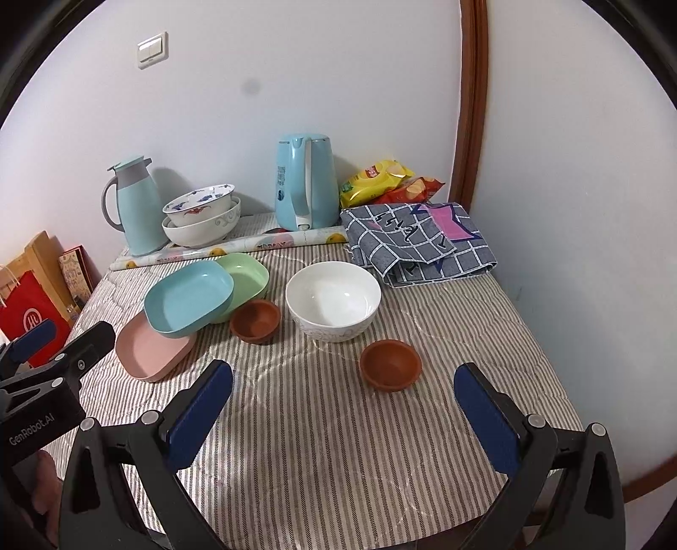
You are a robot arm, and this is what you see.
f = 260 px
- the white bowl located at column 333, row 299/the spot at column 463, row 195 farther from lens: the spot at column 463, row 195
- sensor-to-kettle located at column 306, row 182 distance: 43 centimeters
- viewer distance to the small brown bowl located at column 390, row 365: 31 centimeters
